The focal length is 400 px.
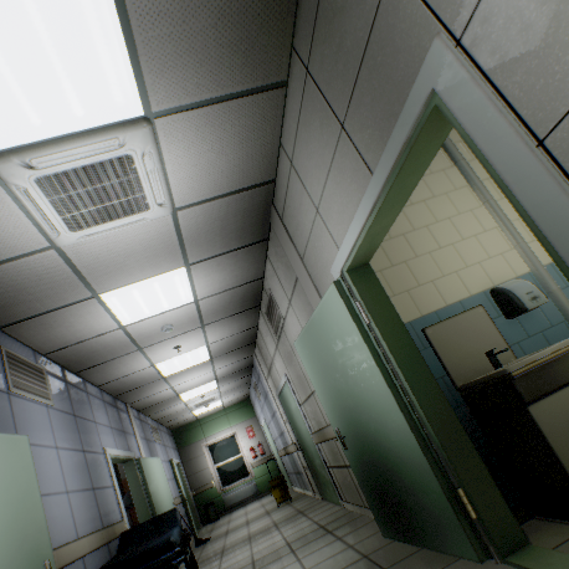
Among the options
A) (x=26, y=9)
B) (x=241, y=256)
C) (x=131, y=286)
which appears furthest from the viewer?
(x=241, y=256)

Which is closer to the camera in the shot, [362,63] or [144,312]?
[362,63]

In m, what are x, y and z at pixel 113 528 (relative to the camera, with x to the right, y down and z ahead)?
(-2.15, 3.08, 4.71)

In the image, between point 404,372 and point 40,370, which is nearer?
point 404,372

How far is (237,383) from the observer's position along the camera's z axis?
36.9 ft

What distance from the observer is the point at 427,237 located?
3.67 meters

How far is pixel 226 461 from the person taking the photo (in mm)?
13556

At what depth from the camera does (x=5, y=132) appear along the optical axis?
2290 mm

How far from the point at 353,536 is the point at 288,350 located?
247 centimetres

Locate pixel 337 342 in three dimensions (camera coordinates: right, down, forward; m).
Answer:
(0.43, 0.49, 3.27)

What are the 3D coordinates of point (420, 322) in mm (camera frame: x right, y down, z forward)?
(1115, 326, 3296)

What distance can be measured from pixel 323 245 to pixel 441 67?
5.82 ft

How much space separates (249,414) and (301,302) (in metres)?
11.0

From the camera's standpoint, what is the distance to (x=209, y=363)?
26.9ft

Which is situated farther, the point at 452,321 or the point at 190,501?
the point at 190,501

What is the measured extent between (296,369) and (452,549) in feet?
10.9

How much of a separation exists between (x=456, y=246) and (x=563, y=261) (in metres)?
2.38

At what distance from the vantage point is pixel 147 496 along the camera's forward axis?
692 cm

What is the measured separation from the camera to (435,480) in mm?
2514

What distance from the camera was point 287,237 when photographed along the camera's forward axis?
13.0 ft

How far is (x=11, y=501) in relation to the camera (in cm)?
265

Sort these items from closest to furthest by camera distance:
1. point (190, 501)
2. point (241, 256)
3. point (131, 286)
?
point (131, 286), point (241, 256), point (190, 501)

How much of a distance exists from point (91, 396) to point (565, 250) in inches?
256
